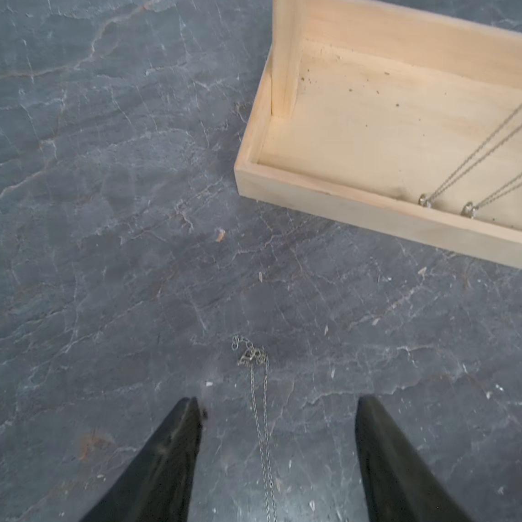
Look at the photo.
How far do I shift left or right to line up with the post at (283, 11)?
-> right by 0.7 centimeters
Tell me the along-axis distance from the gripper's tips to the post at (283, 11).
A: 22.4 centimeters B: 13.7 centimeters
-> B: 13.7 centimeters
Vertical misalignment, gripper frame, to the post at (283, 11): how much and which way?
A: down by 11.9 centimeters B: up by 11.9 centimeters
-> B: up by 11.9 centimeters
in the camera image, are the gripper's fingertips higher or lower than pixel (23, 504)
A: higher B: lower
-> A: higher
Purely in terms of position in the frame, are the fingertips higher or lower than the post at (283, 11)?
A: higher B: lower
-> B: lower
